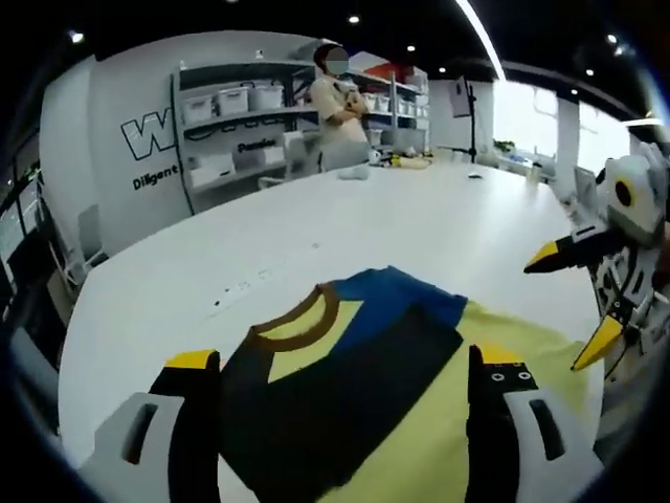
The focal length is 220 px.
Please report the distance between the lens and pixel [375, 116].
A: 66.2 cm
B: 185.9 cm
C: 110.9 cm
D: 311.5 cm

D: 311.5 cm

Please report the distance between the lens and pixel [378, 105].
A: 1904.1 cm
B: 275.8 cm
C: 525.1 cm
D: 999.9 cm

B: 275.8 cm

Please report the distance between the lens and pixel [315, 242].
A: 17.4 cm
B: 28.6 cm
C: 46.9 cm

C: 46.9 cm

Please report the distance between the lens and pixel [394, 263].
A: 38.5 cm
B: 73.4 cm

A: 38.5 cm

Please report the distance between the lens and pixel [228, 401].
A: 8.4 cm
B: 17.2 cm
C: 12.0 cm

B: 17.2 cm

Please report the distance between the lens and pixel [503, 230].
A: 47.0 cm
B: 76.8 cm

A: 47.0 cm

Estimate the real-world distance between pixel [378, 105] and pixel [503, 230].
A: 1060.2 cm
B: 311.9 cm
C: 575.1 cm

B: 311.9 cm

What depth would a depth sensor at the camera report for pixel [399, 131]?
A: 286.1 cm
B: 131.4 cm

A: 286.1 cm

